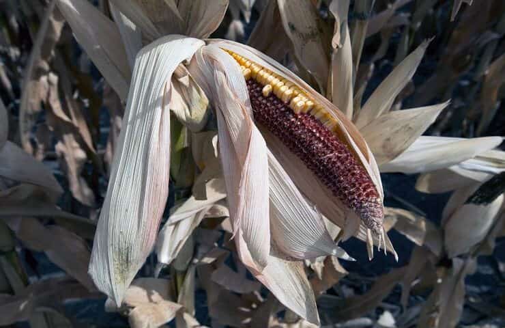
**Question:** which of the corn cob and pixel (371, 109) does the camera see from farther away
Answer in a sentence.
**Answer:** Of the corn cob and pixel (371, 109), the more distant from the viewpoint is pixel (371, 109).

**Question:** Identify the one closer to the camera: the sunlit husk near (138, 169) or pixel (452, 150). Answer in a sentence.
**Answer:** Between the sunlit husk near (138, 169) and pixel (452, 150), the one more in the foreground is the sunlit husk near (138, 169).

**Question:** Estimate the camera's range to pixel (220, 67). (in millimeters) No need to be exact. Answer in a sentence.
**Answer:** From where the picture was taken, pixel (220, 67) is about 627 millimeters away.

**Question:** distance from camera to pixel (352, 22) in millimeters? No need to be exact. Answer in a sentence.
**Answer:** From where the picture was taken, pixel (352, 22) is about 747 millimeters away.

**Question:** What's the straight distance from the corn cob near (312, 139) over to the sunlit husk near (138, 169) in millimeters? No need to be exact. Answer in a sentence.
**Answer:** The estimated distance from the sunlit husk near (138, 169) to the corn cob near (312, 139) is 136 millimeters.

